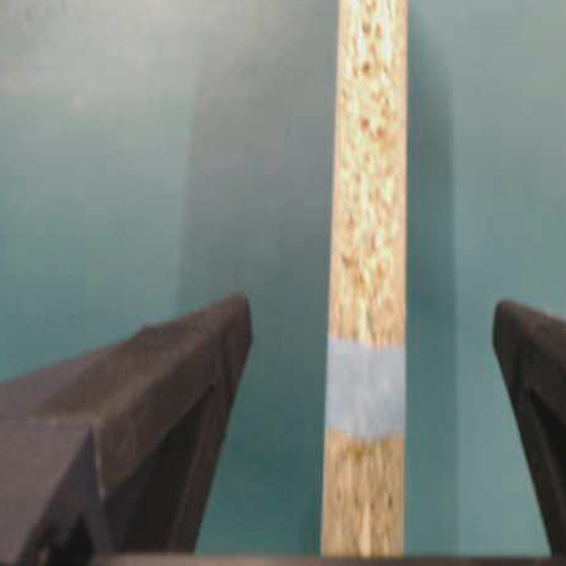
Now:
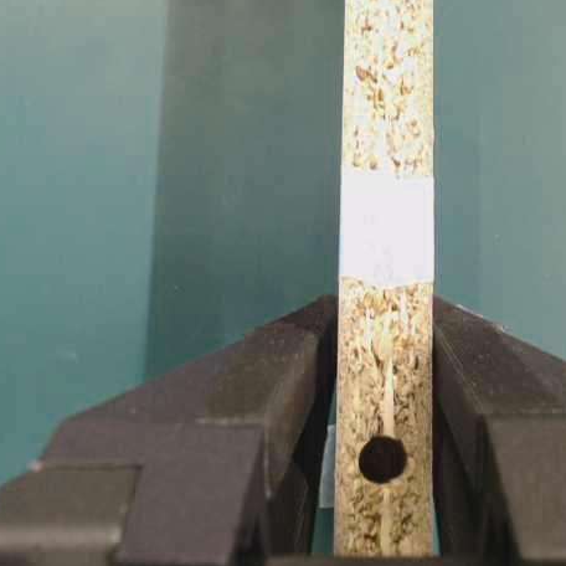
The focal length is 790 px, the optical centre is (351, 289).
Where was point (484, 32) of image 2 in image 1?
[456, 208]
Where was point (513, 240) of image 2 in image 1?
[486, 388]
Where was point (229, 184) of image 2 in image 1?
hidden
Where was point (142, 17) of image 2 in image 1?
[163, 201]
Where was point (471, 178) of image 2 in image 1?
[447, 334]
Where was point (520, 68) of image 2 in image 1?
[488, 239]
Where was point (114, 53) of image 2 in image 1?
[139, 231]
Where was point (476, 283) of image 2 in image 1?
[454, 428]
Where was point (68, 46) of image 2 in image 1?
[100, 225]
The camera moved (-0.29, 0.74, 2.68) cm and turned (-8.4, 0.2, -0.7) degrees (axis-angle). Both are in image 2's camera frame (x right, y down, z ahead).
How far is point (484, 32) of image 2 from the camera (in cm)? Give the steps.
Same point in image 1: (456, 208)
Lens distortion: small
With the camera's turn undone = (456, 208) rotated by (8.4, -0.2, 0.7) degrees = (458, 90)
Parallax in y = 90 - 32 = 58 px
Pixels from centre = 90 - 289 = -199 px
Depth = (focal length · move down - pixels from centre · move ahead) / parallax = (790 · 0.74 - (-199) · 2.68) / 58 = (584.6 - (-533.32)) / 58 = 1117.92 / 58 = 19.3 cm
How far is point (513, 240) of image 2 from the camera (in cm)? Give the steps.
Same point in image 1: (486, 388)
Lens distortion: small
With the camera's turn undone = (486, 388) rotated by (8.4, -0.2, 0.7) degrees = (482, 273)
Parallax in y = 273 - 240 = 33 px
Pixels from centre = 273 - 289 = -16 px
Depth = (focal length · move down - pixels from centre · move ahead) / parallax = (790 · 0.74 - (-16) · 2.68) / 33 = (584.6 - (-42.88)) / 33 = 627.48 / 33 = 19.0 cm
